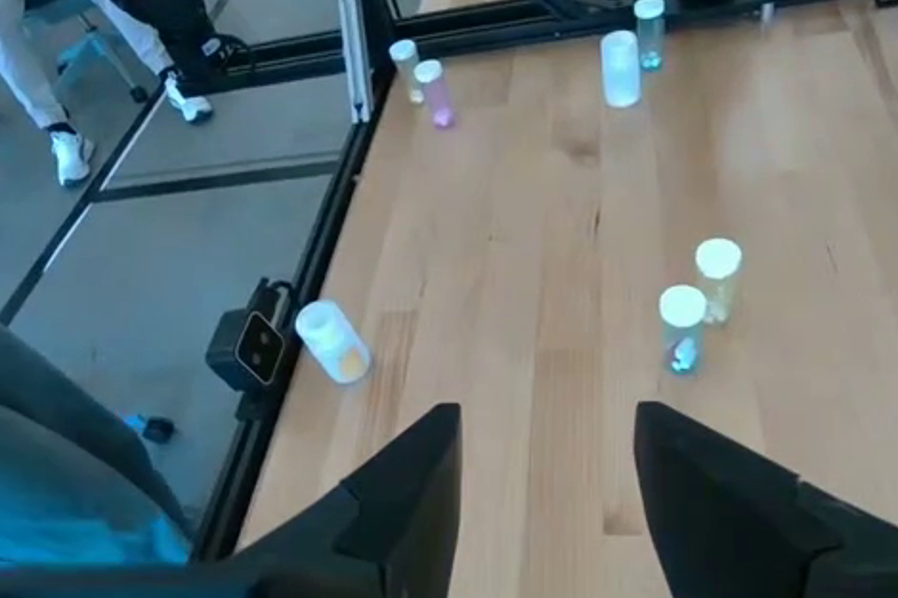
Operator: Does nudging the small bottle at <333, 341> on its right side, as the camera sees it, move it farther or closer, relative to the white cap at <684, 302>?
Robot: farther
Operator: Would shifting the white cap at <684, 302> a little to the left in the picture bring it closer to the small bottle at <333, 341> there?
Robot: yes
